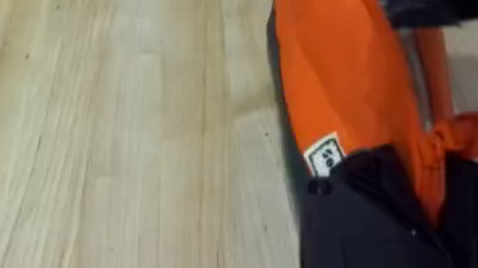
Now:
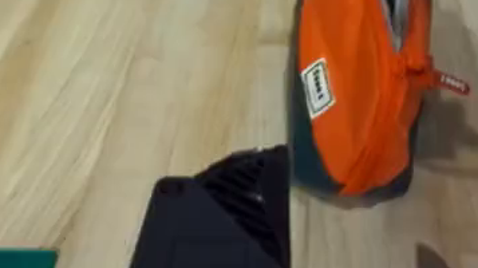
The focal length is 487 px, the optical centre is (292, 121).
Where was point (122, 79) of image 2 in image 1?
[77, 218]
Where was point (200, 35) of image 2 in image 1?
[160, 125]
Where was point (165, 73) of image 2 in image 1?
[127, 192]
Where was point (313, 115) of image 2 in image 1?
hidden
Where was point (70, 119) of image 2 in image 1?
out of view
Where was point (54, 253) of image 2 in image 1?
out of view
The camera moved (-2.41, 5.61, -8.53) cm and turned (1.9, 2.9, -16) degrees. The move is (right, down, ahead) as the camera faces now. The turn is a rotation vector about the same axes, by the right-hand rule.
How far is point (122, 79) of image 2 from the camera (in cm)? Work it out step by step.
Same point in image 1: (77, 218)
Lens distortion: small
With the camera's turn undone = (77, 218) rotated by (-1.9, -2.9, 16) degrees = (24, 169)
Shift in x = 24 − 122 = -98 px
Pixels from centre = 24 − 292 = -268 px
Depth = (focal length × move right − pixels from centre × move ahead) / shift = (487 × (-2.41) − (-268) × (-8.53)) / (-98) = (-1173.67 − 2286.04) / (-98) = -3459.71 / (-98) = 35.3 cm
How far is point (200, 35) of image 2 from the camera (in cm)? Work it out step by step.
Same point in image 1: (160, 125)
Lens distortion: small
With the camera's turn undone = (160, 125) rotated by (-1.9, -2.9, 16) degrees = (135, 101)
Shift in y = 101 − 35 = 66 px
Pixels from centre = 101 − 121 = -20 px
Depth = (focal length × move down − pixels from centre × move ahead) / shift = (487 × 5.61 − (-20) × (-8.53)) / 66 = (2732.07 − 170.6) / 66 = 2561.47 / 66 = 38.8 cm
